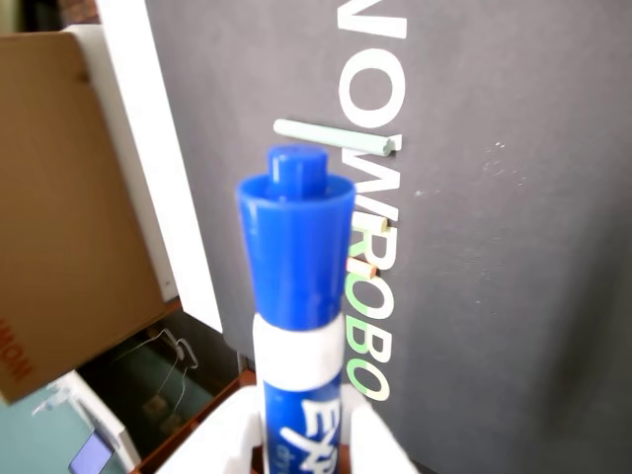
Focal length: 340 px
The z-distance from the camera to the point at (x=120, y=380) is 207cm.
Along the viewing axis, the point at (x=132, y=449) lies beyond the point at (x=473, y=17) by 121cm.
Measured in 3D, the distance from the point at (x=120, y=380) to the point at (x=114, y=321) is 196cm.
The point at (x=390, y=65) and the point at (x=132, y=449) sit about 167cm from each other.
From the lens, the point at (x=239, y=181) is about 28cm away.
The distance between the lens and the point at (x=390, y=65) is 17cm.
